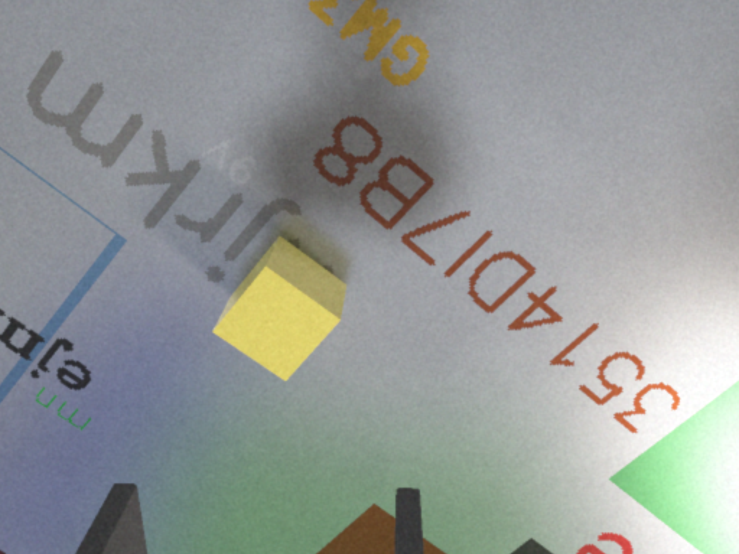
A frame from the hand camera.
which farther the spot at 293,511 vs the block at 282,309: spot at 293,511
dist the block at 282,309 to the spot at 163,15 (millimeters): 78
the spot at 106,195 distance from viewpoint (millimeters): 183
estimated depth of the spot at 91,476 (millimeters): 225
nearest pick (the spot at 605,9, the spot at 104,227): spot at 605,9
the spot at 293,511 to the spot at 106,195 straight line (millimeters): 119
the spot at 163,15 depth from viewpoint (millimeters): 163
